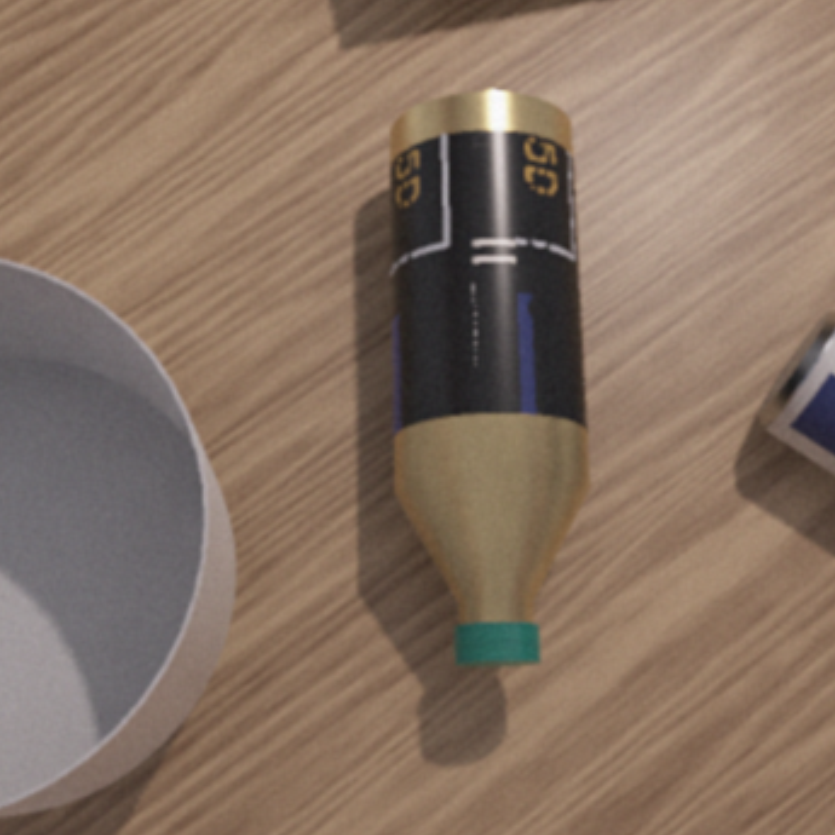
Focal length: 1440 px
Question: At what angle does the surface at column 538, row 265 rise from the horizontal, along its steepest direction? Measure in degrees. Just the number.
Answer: 28

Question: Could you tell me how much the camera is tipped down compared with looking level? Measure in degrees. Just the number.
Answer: 76

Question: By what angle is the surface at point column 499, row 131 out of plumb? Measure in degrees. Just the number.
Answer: 84

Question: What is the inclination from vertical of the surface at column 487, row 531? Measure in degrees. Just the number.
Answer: 59

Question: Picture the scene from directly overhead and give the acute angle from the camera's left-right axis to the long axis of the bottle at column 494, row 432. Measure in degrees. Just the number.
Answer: 89

